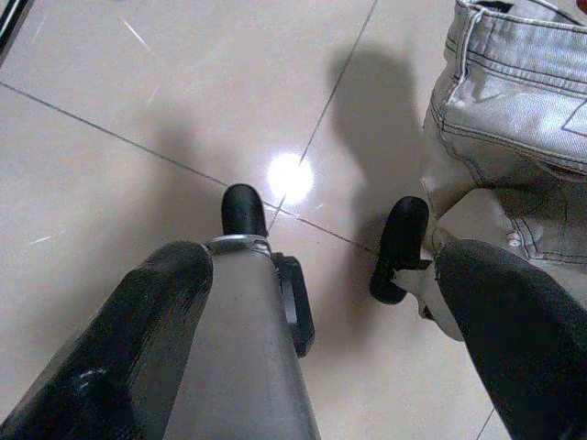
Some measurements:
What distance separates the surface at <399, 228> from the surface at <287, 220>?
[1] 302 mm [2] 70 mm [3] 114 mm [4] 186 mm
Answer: 4
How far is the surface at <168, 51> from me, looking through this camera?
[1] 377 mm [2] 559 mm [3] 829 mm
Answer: 2
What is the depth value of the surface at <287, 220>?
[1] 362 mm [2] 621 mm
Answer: 2
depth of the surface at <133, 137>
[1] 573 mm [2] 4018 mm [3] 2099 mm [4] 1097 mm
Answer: 1
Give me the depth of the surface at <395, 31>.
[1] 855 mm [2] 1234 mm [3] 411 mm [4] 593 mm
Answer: 4
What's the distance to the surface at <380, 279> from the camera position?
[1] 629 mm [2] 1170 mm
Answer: 1
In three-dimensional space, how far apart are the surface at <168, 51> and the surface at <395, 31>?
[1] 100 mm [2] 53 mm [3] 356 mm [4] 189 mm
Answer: 3
